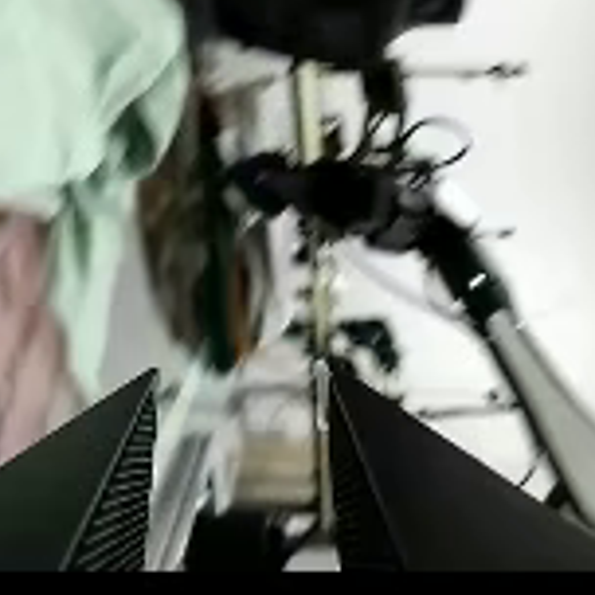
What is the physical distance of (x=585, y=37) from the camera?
3749 mm

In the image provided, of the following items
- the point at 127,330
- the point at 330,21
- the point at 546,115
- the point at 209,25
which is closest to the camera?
the point at 127,330

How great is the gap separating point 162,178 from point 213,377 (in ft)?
0.898

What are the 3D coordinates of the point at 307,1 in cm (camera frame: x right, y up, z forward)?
(1.8, 51.6, 162.4)

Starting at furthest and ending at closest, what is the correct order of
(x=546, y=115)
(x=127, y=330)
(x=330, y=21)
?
(x=546, y=115) → (x=330, y=21) → (x=127, y=330)

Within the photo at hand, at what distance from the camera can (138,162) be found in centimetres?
71.9

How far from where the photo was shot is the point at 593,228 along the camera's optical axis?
13.065ft

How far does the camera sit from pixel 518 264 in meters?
3.994

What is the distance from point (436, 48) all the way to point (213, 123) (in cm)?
289.5

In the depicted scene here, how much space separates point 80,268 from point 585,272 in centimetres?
364.5

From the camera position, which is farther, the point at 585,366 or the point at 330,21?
the point at 585,366

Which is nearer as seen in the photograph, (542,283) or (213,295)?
(213,295)

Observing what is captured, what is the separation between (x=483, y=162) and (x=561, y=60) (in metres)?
0.497

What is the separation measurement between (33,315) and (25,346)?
2.3 cm

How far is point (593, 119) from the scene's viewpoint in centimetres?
384.6

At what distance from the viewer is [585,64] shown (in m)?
3.779

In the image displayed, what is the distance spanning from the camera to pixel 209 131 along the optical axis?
100.2 cm

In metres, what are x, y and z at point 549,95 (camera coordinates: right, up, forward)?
(1.008, 0.808, 3.799)

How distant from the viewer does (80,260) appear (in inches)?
25.54

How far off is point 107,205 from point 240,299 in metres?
0.377

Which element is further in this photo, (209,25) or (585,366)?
(585,366)

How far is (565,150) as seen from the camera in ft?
12.702

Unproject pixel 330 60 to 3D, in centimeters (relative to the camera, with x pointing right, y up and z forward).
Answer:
(6.0, 43.0, 169.4)
